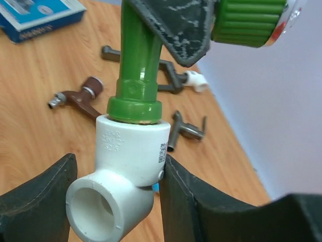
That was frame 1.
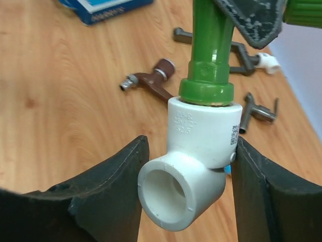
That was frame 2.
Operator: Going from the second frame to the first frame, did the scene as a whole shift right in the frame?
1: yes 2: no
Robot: 2
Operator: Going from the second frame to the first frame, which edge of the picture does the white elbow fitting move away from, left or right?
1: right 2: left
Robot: 1
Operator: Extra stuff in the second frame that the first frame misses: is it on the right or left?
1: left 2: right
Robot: 1
